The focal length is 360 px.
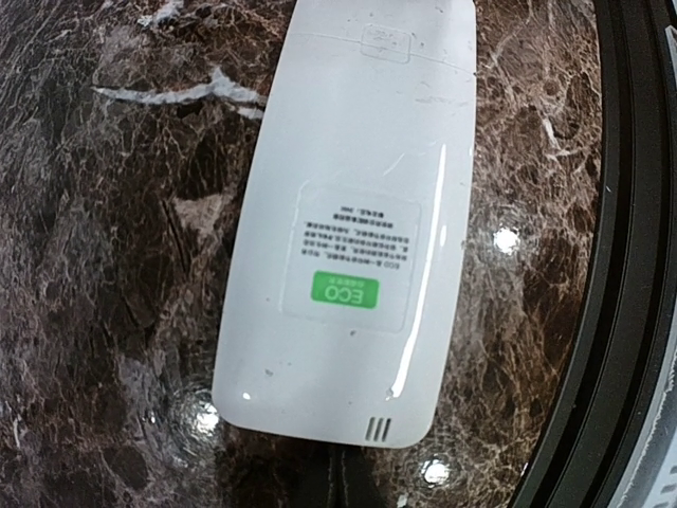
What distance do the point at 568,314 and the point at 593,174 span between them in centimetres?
5.2

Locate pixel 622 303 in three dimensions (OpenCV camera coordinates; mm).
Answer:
(108, 18, 103)

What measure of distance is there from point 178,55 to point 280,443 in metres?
0.125

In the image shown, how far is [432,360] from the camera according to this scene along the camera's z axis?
0.265 feet

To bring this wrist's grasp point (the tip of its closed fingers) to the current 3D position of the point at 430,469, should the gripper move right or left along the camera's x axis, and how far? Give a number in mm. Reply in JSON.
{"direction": "right", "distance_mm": 29}

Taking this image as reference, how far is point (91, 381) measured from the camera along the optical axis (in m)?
0.092

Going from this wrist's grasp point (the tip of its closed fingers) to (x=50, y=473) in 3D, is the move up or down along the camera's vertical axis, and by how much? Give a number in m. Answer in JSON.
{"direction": "down", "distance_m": 0.026}

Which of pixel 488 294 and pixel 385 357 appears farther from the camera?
pixel 488 294

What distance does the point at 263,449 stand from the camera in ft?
0.308

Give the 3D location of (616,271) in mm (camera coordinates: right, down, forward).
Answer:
(104, 6, 104)

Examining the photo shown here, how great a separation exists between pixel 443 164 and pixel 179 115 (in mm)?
78

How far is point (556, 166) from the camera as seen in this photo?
105 millimetres

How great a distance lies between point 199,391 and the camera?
0.094 m

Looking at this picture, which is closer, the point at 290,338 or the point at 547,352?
the point at 290,338

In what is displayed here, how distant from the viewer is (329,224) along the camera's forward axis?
0.081 metres

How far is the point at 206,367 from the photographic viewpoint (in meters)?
0.095

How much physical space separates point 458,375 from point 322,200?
0.064m

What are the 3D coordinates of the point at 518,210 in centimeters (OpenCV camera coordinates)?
(5.9, -1.4, 10.3)

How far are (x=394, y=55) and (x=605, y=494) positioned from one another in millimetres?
183

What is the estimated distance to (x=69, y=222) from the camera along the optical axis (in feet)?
0.310

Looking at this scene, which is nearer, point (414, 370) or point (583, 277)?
point (414, 370)

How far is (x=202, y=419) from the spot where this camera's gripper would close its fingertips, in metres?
0.040

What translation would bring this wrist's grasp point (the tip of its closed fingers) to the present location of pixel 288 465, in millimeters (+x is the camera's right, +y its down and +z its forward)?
(-15, 7, 2)

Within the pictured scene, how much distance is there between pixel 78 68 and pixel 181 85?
4.7 centimetres

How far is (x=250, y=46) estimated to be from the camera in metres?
0.101
